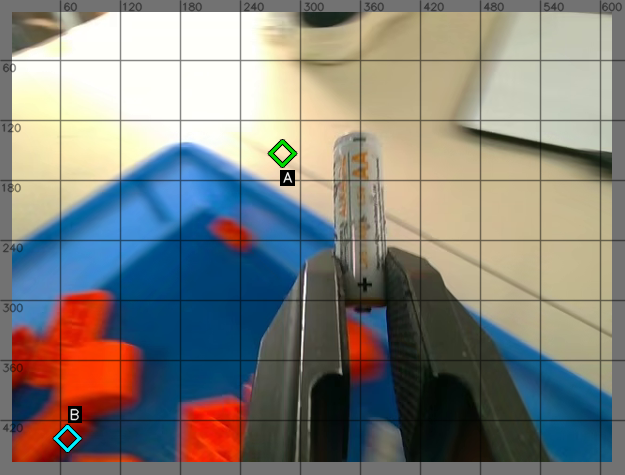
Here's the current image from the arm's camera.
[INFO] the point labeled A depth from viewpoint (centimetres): 33
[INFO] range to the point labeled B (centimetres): 18
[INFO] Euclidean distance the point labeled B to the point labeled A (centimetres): 25
